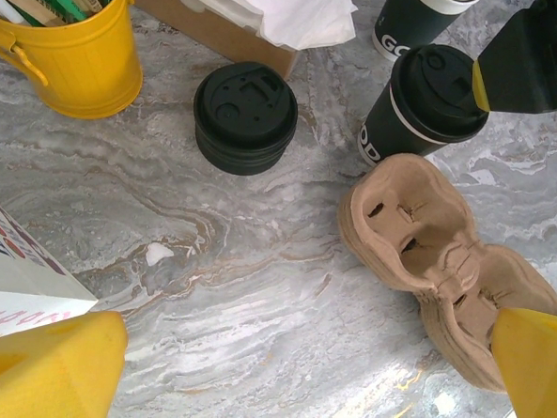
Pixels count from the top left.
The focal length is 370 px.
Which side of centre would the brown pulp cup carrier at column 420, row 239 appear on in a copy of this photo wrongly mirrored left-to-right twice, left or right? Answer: right
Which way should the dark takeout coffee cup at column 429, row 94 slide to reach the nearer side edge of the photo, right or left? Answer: right
